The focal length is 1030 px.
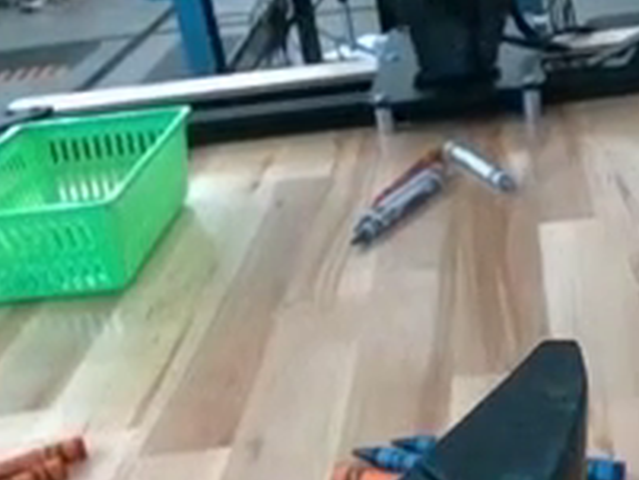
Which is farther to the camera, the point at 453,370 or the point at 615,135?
the point at 615,135

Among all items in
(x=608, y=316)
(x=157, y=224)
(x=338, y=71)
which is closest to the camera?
(x=608, y=316)

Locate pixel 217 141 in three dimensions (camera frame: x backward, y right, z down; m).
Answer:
(-0.793, -0.069, -0.073)

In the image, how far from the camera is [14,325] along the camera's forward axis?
0.580 meters

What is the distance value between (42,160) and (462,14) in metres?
0.289

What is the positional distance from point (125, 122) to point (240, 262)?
0.155 meters

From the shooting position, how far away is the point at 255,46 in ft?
7.067

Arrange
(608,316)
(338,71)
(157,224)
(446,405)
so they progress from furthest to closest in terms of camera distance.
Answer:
(338,71), (157,224), (608,316), (446,405)

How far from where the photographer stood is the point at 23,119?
2.836 feet

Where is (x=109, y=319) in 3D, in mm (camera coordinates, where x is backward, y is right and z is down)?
(-564, -102, 40)

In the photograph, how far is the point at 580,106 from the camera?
2.379ft

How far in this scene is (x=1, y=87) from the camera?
13.517ft

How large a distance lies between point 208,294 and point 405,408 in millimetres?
169

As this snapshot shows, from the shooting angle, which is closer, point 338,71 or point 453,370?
point 453,370

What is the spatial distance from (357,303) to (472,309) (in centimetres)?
6.2

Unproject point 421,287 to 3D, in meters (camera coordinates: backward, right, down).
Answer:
(-0.525, 0.053, 0.024)

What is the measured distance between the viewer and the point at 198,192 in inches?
28.00

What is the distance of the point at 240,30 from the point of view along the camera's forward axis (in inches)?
81.97

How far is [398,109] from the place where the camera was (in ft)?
2.445

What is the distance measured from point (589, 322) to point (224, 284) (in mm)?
206

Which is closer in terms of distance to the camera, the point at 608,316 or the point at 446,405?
the point at 446,405

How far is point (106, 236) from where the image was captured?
57.1 cm

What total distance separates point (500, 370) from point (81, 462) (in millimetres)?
173
